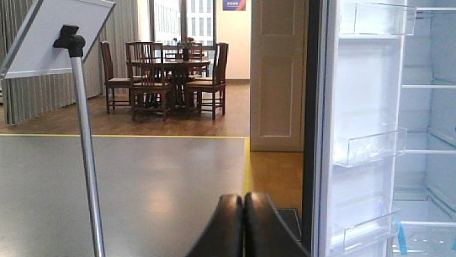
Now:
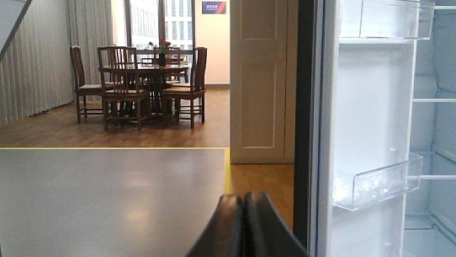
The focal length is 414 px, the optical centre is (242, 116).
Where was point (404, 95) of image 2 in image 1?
[394, 81]
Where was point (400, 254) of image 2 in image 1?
[389, 207]
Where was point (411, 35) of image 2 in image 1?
[399, 32]
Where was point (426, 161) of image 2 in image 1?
[423, 141]
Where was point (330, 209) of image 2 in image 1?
[330, 165]
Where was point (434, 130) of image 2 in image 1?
[429, 114]
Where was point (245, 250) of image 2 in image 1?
on the gripper
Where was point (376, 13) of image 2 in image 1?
[370, 15]
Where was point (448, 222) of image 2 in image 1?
[439, 193]
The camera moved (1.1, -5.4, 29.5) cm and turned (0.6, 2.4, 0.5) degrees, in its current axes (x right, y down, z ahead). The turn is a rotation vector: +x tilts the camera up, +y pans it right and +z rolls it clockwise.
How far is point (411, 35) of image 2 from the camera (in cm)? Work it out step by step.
In image 1: (399, 32)
Lens distortion: small
Corrected for the turn = (399, 32) rotated by (-0.6, -2.4, -0.5) degrees = (378, 36)
Disparity in x = 378 - 411 = -33 px
Pixels from centre = 378 - 242 = 136 px
Depth = (focal length * move right - pixels from centre * move ahead) / disparity = (414 * 1.1 - 136 * 29.5) / (-33) = (455.4 - 4012) / (-33) = -3556.6 / (-33) = 107.8 cm
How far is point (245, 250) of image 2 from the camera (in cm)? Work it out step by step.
In image 1: it moves with the camera, so can't triangulate
Depth ~ 9.3 cm
